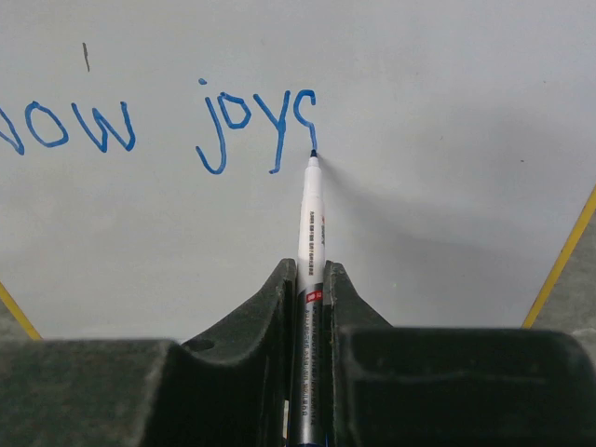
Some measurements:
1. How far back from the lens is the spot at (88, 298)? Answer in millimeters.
265 mm
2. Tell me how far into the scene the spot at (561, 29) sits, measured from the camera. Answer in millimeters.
152 mm
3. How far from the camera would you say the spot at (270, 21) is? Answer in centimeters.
15.7 cm
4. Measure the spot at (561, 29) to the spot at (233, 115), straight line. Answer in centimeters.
14.0 cm
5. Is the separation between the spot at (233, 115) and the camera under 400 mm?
yep
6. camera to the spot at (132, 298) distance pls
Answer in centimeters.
26.4 cm
